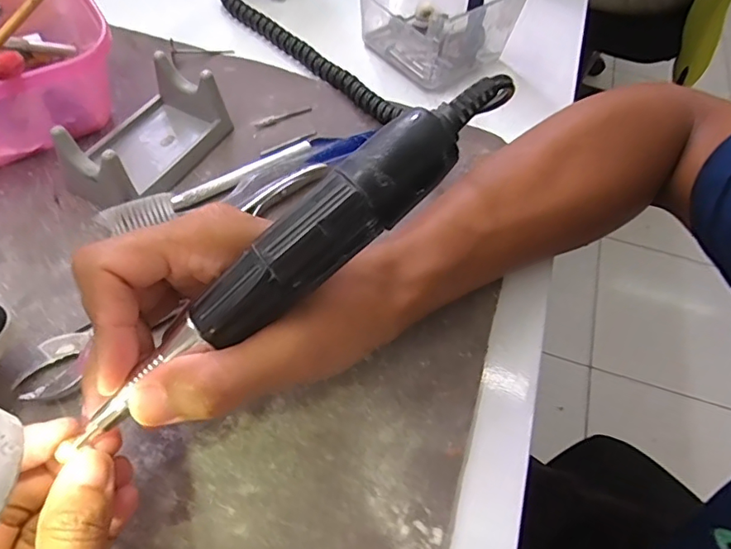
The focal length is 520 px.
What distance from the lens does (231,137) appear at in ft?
1.128

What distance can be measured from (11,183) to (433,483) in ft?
0.951

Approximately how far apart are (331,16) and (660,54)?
981 millimetres

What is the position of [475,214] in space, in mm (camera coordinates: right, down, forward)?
(53, -29, 252)

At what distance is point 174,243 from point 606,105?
0.252 meters

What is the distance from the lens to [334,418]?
24.2cm

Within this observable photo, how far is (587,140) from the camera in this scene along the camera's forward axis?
283 mm

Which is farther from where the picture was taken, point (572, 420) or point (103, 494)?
point (572, 420)

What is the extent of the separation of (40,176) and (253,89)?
0.487ft

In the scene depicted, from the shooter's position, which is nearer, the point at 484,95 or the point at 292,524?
the point at 484,95

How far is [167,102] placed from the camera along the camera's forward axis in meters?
0.344

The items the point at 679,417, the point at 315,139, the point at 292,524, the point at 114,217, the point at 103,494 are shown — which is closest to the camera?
the point at 103,494

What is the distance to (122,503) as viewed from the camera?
187mm

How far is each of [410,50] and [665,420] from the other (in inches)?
38.38

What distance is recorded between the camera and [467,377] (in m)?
0.258

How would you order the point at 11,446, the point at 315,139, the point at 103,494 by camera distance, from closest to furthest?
the point at 11,446
the point at 103,494
the point at 315,139

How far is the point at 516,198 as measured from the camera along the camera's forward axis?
26.1 centimetres

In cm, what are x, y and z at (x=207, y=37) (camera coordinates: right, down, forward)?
(-13.6, -20.4, 44.9)

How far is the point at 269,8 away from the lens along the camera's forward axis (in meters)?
0.453

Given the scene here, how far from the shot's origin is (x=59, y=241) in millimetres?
286

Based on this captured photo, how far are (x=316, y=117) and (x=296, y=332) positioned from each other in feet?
0.733

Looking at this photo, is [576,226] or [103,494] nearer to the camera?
[103,494]

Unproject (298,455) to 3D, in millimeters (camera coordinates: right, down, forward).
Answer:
(-29, 80, 231)
